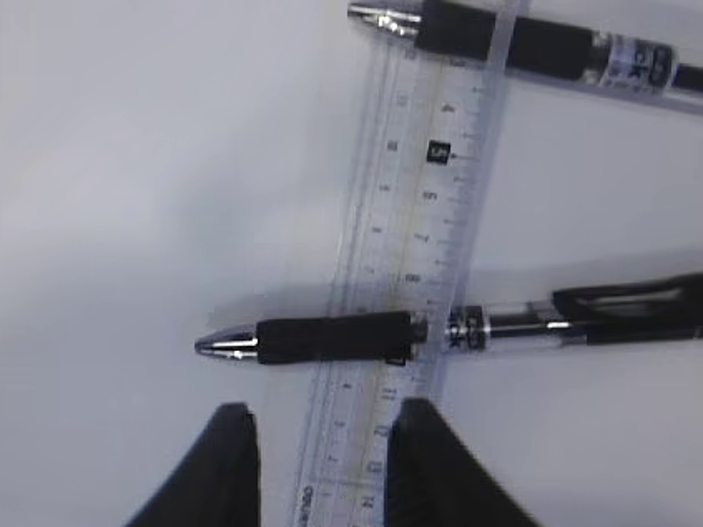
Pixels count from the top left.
Along the viewing direction, how far away is the surface at (x=260, y=253)?
~8 inches
Is the gap between the camera and the surface at (x=471, y=366) smaller than 20 inches? (yes/no)
yes
For the surface at (x=502, y=516) and the surface at (x=125, y=383), which is farther from the camera?
the surface at (x=125, y=383)
Quick one: depth of the surface at (x=281, y=108)?
~8 inches
Is the gap between the camera and the surface at (x=655, y=77) smaller than 10 inches? (yes/no)
yes
What's the length of the vector from the surface at (x=655, y=77) to the surface at (x=62, y=180)?
~6 inches
is the surface at (x=62, y=180) further away than 4 inches from cam
(yes/no)
yes
